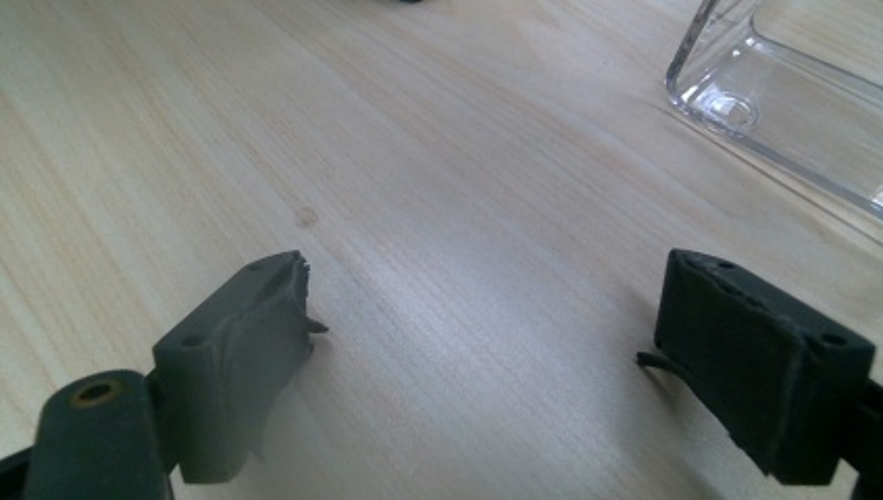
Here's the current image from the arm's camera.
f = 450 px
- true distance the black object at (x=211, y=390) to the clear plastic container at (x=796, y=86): 17.7 cm
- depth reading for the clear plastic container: 13.9 cm
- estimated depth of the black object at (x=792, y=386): 7.0 cm
